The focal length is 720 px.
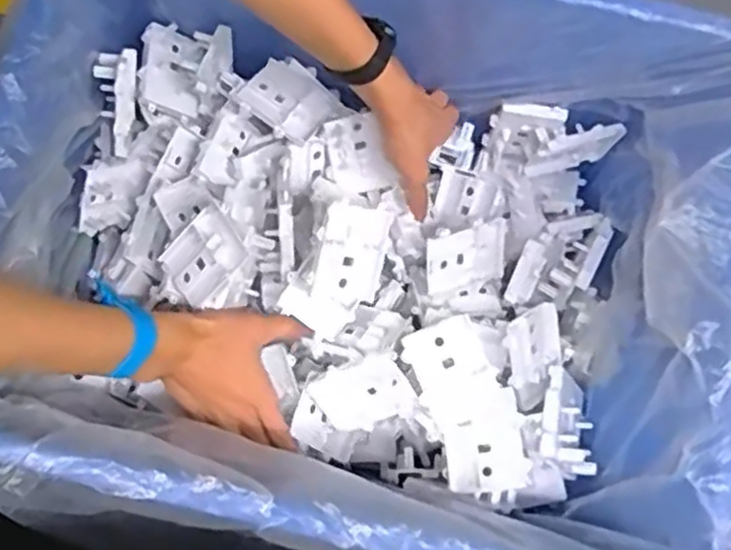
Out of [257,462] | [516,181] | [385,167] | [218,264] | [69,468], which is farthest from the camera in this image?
[516,181]

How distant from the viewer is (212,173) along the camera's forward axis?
0.62m

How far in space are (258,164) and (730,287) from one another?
37.8 centimetres

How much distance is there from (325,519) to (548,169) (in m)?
0.43

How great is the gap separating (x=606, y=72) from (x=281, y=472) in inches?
16.03

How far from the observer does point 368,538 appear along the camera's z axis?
0.45 metres

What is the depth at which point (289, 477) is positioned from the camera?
1.546ft

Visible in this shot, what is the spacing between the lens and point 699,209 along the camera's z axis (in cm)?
52.1

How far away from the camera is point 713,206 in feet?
1.71

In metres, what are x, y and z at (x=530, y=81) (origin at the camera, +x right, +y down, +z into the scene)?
(0.142, -0.168, 0.634)

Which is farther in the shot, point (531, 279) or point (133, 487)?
point (531, 279)

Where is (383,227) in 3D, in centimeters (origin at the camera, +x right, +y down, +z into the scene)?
(1.4, -4.0, 60.0)

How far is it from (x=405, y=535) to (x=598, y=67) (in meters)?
0.39

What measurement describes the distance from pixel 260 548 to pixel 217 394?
0.13 metres

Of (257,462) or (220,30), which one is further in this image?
(220,30)

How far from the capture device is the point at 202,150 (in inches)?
24.31

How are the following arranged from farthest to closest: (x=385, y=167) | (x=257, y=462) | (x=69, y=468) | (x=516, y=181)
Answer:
(x=516, y=181)
(x=385, y=167)
(x=257, y=462)
(x=69, y=468)

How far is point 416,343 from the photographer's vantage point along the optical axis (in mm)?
610

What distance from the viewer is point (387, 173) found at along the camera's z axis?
65.7 centimetres

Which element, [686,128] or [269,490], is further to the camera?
[686,128]

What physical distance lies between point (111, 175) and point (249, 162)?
123mm

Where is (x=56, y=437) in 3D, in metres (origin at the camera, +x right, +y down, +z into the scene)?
(-0.196, 0.103, 0.441)

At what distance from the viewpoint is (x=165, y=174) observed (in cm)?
61.5
